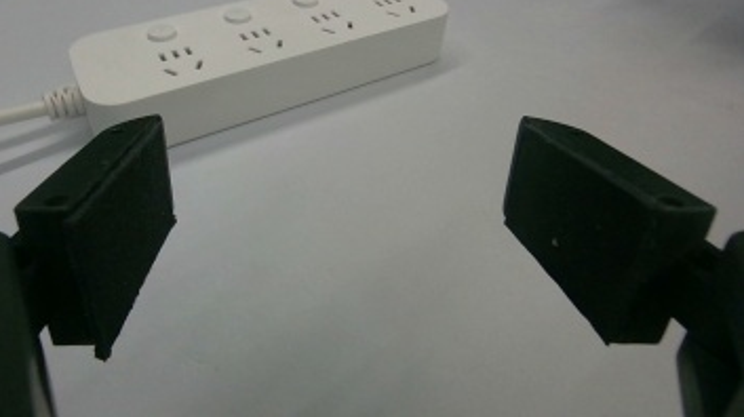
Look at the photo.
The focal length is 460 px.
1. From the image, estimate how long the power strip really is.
7.6 inches.
